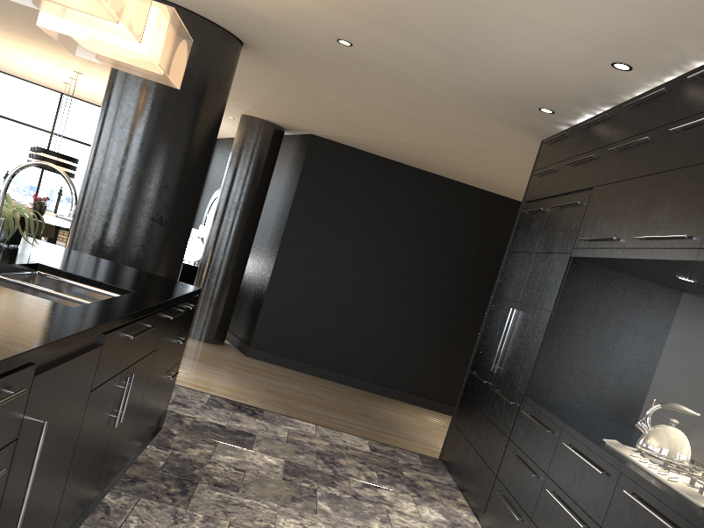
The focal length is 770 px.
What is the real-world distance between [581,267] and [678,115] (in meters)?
1.08

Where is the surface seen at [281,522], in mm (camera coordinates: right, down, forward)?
(-326, 1194, 3486)

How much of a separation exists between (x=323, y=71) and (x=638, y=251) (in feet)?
10.5

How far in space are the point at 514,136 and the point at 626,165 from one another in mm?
2169

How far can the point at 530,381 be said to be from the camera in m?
4.35

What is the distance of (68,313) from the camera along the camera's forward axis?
2.36 m

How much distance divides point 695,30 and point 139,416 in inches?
113

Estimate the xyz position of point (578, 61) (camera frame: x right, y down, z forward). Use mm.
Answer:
(1123, -994, 3964)

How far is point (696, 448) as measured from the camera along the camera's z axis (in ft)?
12.1

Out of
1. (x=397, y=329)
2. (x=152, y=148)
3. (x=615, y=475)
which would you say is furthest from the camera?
(x=397, y=329)

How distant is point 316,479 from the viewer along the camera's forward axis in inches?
170

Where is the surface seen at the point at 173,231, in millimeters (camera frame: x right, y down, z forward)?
(-1284, -230, 5644)

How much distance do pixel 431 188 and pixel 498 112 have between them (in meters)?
3.86

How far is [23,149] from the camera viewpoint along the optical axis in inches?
534

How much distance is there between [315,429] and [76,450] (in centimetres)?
322

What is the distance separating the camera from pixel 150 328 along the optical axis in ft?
9.98

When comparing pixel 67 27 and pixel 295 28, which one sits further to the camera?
pixel 295 28

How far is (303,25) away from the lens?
4896mm

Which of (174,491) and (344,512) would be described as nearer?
(174,491)

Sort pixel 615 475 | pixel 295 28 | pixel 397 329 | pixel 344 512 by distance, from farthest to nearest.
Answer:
pixel 397 329, pixel 295 28, pixel 344 512, pixel 615 475

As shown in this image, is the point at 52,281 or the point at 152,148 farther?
the point at 152,148

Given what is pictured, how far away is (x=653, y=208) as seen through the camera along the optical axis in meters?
3.44

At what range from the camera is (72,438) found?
7.72 ft
